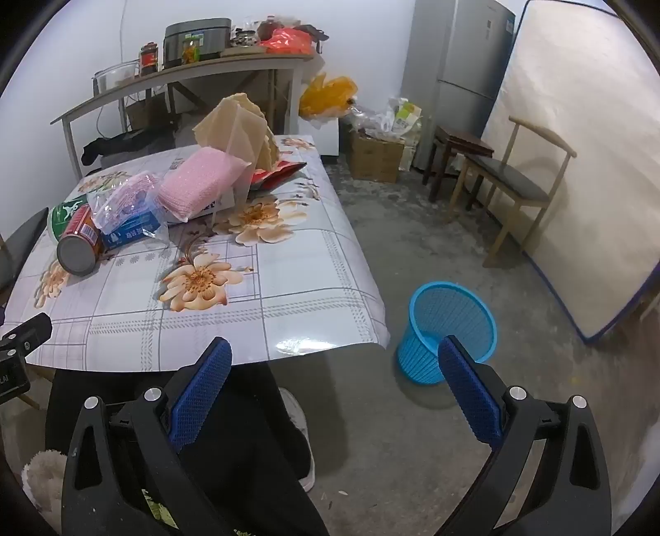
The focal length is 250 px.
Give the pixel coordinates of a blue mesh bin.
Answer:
[447, 325]

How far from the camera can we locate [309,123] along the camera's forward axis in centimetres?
149.7

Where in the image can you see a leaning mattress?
[578,173]

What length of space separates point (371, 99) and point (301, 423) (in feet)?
7.529

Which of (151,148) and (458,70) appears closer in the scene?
(151,148)

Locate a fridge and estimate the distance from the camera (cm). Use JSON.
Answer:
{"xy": [458, 74], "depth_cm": 118.4}

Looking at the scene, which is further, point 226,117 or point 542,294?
point 542,294

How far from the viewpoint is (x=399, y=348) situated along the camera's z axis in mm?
734

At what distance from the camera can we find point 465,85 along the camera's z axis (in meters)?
1.236

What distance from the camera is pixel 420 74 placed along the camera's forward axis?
1408mm

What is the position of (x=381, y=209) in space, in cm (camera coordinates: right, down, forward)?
(23.9, -34.9, 132.6)

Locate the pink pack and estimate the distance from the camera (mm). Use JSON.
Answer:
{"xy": [198, 185], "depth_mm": 244}

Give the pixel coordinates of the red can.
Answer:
[81, 243]

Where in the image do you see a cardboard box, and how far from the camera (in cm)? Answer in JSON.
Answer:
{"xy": [375, 158], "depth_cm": 144.6}

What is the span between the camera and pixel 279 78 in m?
1.386

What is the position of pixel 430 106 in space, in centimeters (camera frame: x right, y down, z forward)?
(64.9, -117.4, 141.3)

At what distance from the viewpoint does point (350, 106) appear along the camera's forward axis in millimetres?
1629

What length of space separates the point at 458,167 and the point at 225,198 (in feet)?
4.483

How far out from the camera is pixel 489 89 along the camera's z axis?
1230 mm

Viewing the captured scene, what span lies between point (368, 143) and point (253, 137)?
4.261 feet

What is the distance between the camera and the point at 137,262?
9.40 inches

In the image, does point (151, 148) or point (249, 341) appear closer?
point (249, 341)

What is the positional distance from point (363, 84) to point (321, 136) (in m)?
0.756
